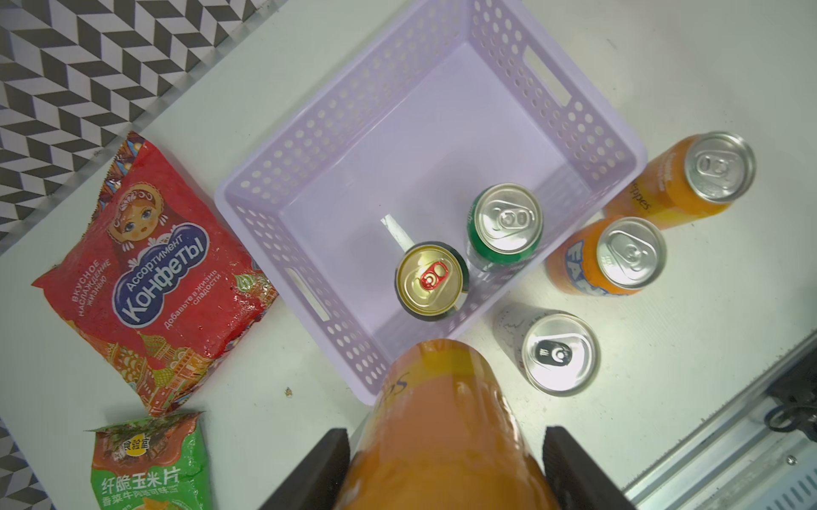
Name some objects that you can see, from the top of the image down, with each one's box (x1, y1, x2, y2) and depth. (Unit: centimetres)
1. purple plastic basket: [216, 0, 646, 405]; 35.9 cm
2. orange can: [605, 132, 756, 230]; 22.8 cm
3. red candy bag: [33, 133, 277, 416]; 31.4 cm
4. green can: [467, 183, 543, 271]; 23.8 cm
5. orange can: [546, 216, 667, 296]; 22.9 cm
6. gold can: [395, 242, 469, 321]; 24.2 cm
7. white can: [494, 303, 599, 396]; 20.2 cm
8. green snack bag: [91, 413, 212, 510]; 31.9 cm

